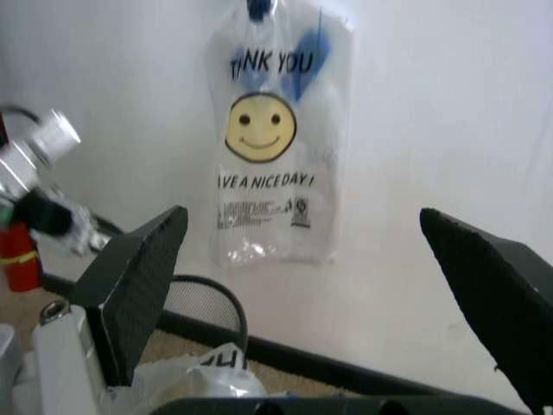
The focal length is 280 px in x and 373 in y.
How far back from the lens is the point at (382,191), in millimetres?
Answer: Approximately 467 millimetres.
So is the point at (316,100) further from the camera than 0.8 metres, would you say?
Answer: no
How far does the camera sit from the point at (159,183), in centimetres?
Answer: Looks like 62.2 centimetres.
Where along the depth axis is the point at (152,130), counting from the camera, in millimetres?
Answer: I'd estimate 594 millimetres.
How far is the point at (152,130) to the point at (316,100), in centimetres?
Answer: I get 35.4 centimetres.
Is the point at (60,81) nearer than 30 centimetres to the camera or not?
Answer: no
